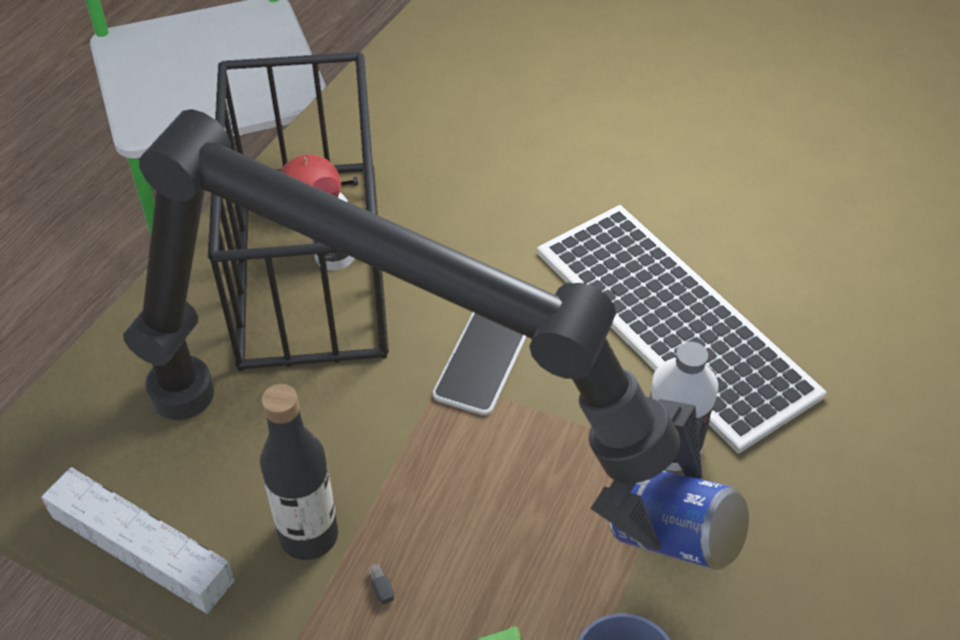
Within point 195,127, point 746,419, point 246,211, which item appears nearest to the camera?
point 195,127

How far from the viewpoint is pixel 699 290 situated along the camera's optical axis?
136.7 cm

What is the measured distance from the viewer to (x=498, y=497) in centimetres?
120.2

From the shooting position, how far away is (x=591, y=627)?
1.015 meters

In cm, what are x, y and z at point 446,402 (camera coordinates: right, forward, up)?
(-3.7, 127.5, -9.1)

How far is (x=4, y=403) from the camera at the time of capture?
96.03 inches

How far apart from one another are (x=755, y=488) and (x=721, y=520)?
0.214 metres

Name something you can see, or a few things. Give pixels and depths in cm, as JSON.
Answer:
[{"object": "bottle", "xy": [296, 479], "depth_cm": 104.7}, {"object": "can", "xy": [693, 519], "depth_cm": 100.7}]

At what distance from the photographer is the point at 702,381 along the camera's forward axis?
113.5 centimetres

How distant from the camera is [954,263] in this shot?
1420 millimetres

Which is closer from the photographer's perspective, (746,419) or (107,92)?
(746,419)

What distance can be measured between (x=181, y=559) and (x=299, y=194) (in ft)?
1.309

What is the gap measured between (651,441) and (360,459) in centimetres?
38.3

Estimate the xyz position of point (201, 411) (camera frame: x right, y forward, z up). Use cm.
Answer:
(-30.4, 126.5, -10.0)

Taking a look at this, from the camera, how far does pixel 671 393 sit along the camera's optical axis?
114.1cm

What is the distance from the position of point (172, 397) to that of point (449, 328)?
32.1 centimetres

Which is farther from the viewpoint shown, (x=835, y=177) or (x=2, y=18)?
(x=2, y=18)

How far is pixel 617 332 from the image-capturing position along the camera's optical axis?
1.342m
